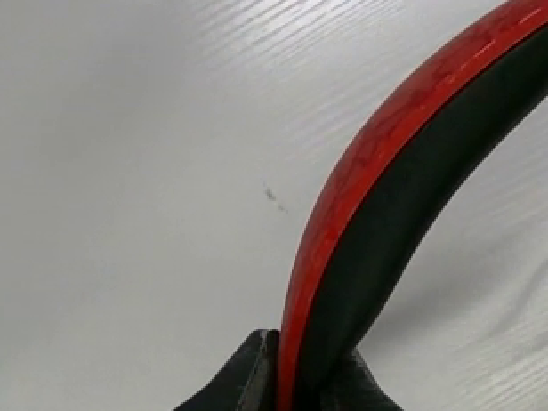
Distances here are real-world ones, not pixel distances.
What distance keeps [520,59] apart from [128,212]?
0.230 meters

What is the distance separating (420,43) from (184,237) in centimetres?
13.4

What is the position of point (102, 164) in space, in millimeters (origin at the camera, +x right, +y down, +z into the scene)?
(-74, -17, 311)

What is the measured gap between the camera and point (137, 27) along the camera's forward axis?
311mm

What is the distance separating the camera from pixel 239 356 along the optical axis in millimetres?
124

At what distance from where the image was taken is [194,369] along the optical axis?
1.014ft

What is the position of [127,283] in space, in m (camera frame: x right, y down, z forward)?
(-0.064, 0.035, 0.310)

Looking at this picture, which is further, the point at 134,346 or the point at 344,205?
the point at 134,346

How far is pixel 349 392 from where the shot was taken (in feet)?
0.333

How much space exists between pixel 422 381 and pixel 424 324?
0.026 metres

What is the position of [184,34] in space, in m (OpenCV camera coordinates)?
(-0.038, -0.073, 0.310)

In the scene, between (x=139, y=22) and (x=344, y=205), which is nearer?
(x=344, y=205)

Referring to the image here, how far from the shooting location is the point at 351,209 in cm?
10.9

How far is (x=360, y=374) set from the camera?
11.1cm

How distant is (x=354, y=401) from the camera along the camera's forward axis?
98 millimetres

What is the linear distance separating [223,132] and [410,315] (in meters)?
0.116

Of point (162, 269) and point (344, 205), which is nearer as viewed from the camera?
point (344, 205)

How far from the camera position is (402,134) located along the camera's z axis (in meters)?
0.109

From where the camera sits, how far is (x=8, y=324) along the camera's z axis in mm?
311

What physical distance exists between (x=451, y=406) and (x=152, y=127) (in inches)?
7.18

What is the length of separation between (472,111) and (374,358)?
0.714ft
